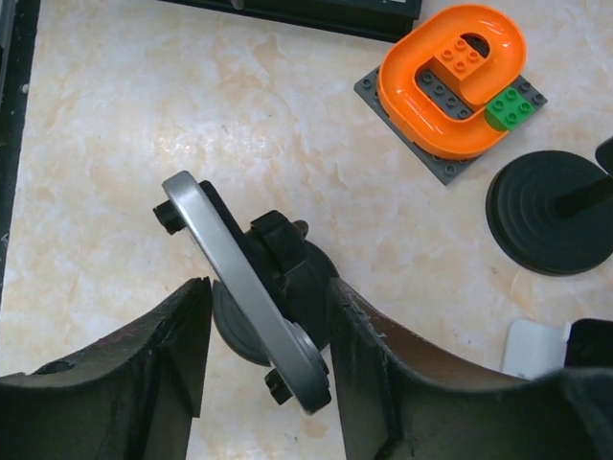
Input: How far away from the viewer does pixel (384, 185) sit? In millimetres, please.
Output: I'd estimate 386 millimetres.
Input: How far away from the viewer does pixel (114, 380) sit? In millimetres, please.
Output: I'd estimate 63 millimetres.
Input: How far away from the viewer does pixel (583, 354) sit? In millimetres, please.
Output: I'd estimate 300 millimetres.
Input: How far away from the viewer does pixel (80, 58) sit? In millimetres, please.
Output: I'd estimate 406 millimetres.
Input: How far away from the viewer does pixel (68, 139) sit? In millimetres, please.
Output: I'd estimate 386 millimetres.
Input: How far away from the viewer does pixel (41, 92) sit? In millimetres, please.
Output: I'd estimate 397 millimetres.
